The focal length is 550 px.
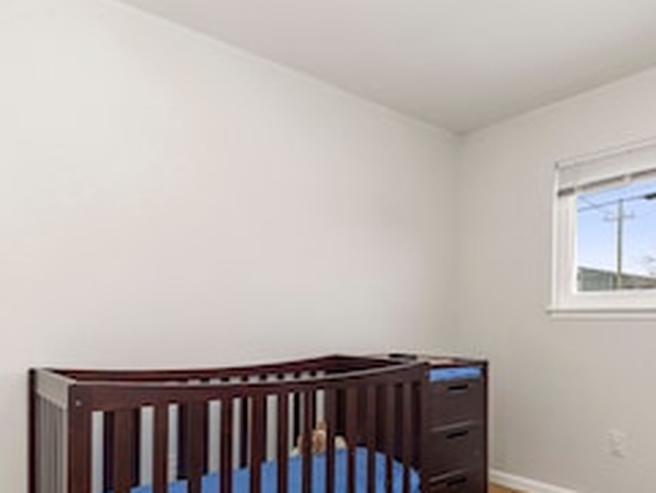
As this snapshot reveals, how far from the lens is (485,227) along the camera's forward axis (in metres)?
3.37

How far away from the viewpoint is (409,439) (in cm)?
219

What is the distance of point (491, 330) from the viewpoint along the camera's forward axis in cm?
322

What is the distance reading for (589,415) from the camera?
8.45ft

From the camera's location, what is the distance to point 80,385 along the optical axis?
61.4 inches

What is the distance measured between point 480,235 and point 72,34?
2246 mm

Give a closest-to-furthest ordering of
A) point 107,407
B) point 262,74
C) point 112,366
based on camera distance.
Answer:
point 107,407
point 112,366
point 262,74

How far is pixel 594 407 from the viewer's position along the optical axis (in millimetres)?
2559

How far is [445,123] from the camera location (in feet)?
11.5

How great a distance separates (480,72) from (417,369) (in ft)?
5.00

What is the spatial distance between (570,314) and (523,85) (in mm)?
1225

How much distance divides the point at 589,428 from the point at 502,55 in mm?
1901

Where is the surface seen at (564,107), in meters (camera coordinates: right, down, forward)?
(1.35, -0.73, 2.98)

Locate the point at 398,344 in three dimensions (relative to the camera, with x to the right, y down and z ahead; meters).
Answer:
(0.48, 0.63, 3.22)

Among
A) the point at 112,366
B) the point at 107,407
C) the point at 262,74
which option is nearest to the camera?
the point at 107,407

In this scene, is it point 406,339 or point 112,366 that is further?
point 406,339

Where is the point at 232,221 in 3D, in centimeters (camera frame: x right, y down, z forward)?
(-38, -6, 271)

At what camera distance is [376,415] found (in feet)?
6.94

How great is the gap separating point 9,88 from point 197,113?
67 centimetres

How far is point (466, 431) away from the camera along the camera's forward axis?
2.39 metres

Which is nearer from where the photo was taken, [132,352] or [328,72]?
[132,352]

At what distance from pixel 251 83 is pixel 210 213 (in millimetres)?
661
